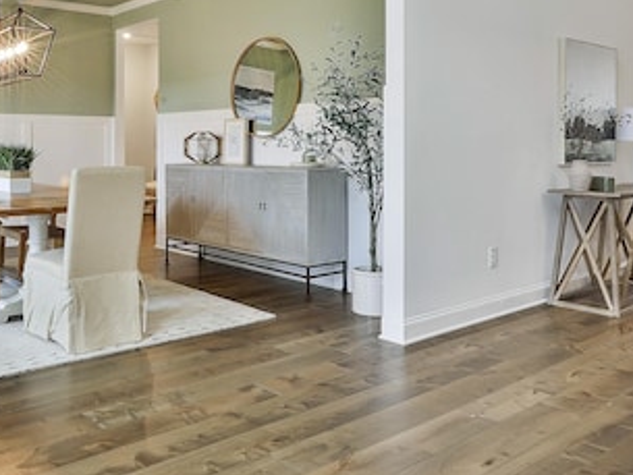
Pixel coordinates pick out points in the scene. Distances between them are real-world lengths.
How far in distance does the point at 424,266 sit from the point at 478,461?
1513 mm

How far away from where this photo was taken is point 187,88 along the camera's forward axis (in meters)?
6.25

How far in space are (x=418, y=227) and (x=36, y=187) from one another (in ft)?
8.99

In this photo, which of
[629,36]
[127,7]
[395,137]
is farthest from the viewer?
[127,7]

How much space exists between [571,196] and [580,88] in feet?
2.76

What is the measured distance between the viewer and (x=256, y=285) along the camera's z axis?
16.5ft

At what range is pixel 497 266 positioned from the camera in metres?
4.43

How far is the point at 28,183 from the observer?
402cm

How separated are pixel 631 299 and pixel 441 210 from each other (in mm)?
1942

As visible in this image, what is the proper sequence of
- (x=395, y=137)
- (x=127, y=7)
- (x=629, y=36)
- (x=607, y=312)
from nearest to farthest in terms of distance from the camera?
(x=395, y=137)
(x=607, y=312)
(x=629, y=36)
(x=127, y=7)

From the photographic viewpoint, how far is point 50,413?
2.55 metres

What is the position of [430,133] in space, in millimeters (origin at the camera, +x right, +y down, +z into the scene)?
(614, -596, 3766)

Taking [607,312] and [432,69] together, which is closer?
[432,69]

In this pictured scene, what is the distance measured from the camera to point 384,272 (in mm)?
3827

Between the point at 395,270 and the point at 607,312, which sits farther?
the point at 607,312

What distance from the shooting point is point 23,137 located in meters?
6.33

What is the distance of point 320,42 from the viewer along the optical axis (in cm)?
510

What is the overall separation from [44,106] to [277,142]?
285 cm

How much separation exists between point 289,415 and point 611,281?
9.29 feet

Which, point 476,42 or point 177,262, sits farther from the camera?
point 177,262

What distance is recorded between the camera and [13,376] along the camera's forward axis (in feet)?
9.50

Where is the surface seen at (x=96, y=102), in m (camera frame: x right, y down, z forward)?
(-2.52, -1.54, 6.97)

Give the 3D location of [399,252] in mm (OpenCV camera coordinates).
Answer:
(423, 62, 3706)
